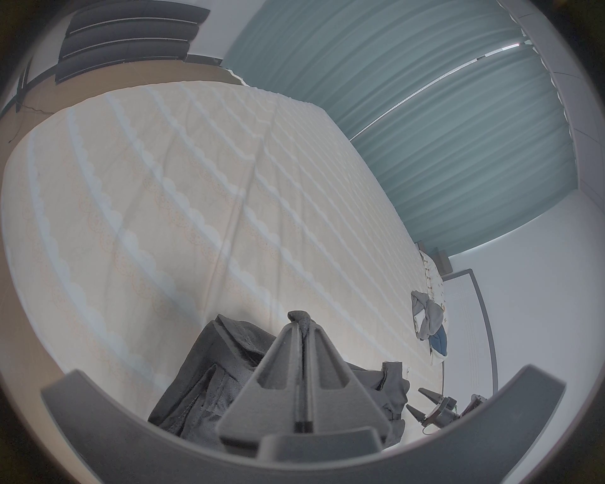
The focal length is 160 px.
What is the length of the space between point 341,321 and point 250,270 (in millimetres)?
199

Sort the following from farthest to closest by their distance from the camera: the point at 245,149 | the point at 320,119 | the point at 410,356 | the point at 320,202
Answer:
the point at 320,119
the point at 410,356
the point at 320,202
the point at 245,149

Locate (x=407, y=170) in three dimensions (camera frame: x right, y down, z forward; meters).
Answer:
(0.977, -0.657, 1.274)

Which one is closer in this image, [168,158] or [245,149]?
[168,158]

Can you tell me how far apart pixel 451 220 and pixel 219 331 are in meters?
2.135

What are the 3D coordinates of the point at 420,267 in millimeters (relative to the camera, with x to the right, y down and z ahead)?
(956, 202, 1127)

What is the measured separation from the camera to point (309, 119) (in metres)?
0.636

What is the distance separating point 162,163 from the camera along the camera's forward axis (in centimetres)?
16.4

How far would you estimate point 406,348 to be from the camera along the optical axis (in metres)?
0.465

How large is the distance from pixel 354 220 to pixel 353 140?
1.197m

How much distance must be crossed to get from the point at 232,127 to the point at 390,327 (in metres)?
0.658

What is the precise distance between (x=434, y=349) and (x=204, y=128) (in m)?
1.351

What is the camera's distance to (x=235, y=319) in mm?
166

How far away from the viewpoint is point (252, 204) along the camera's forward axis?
0.248 meters

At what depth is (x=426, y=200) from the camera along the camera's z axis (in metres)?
1.369

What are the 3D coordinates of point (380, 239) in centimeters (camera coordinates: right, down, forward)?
(31.7, -0.9, 61.4)

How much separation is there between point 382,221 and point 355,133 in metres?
1.005

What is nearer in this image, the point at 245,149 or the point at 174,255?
the point at 174,255

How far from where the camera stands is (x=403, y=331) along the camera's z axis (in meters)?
0.481

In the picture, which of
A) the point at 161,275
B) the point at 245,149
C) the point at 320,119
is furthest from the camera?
the point at 320,119

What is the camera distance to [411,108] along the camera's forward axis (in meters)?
0.949

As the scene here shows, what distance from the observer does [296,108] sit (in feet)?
1.964

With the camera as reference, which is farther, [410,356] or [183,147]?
[410,356]
